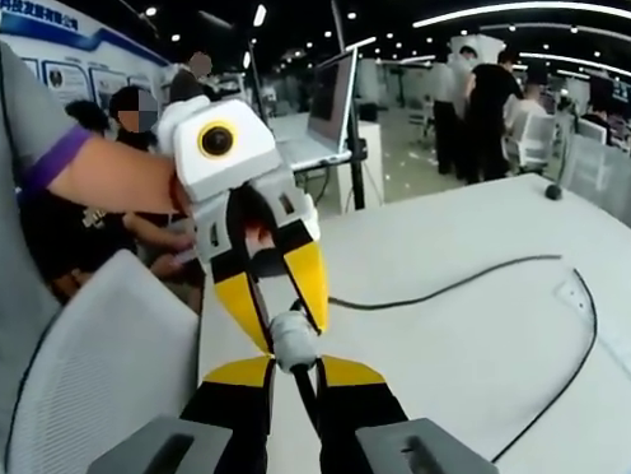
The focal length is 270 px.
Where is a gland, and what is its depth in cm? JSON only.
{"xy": [295, 343], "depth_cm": 11.1}
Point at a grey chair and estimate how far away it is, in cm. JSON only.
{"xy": [97, 384], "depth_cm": 20.3}
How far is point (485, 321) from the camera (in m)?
0.291
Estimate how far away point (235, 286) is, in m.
0.151
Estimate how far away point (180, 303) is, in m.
0.392
